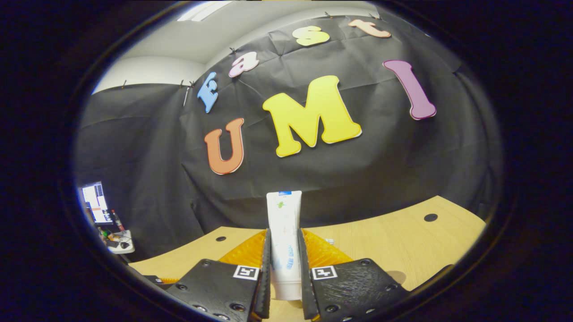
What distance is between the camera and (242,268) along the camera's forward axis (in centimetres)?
6.1

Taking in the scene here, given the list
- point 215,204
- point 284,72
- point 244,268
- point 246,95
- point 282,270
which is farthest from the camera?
point 215,204

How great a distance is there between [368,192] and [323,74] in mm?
579

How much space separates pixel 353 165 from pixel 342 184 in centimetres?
8.9

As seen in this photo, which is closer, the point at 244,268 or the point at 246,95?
the point at 244,268

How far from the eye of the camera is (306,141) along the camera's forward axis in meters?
0.55

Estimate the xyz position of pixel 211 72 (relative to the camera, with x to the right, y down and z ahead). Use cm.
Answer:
(-62.6, -86.6, 80.6)

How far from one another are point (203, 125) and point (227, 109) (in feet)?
0.79

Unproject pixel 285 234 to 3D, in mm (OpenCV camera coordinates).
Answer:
(-1, 74, 121)

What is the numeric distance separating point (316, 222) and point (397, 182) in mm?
370

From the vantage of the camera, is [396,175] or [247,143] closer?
[396,175]

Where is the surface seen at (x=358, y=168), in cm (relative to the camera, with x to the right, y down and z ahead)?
(25.4, 1.4, 46.7)

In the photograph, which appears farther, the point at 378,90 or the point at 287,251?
the point at 378,90

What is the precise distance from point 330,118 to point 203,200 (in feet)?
3.02

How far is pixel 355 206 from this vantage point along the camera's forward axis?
1.589ft

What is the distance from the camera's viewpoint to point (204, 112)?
82.3 centimetres

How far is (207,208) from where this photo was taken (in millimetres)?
807

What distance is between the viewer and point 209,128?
79.3 centimetres

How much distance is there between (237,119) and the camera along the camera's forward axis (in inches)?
27.43

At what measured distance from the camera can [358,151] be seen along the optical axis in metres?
0.46

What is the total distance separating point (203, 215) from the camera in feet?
2.76

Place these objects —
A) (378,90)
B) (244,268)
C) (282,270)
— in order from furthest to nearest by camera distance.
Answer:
1. (378,90)
2. (282,270)
3. (244,268)

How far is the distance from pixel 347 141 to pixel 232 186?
1.955 ft
